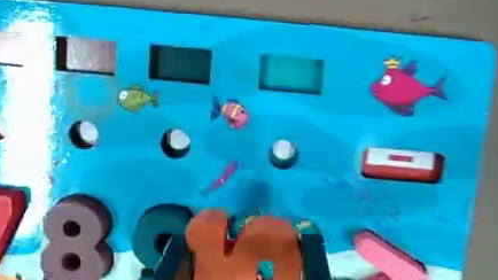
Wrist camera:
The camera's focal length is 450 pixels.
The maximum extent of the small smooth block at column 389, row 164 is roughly 34 millimetres.
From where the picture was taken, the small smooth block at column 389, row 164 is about 185 millimetres away.
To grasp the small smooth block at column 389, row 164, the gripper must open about 13 millimetres.
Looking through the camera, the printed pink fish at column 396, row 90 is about 181 millimetres away.
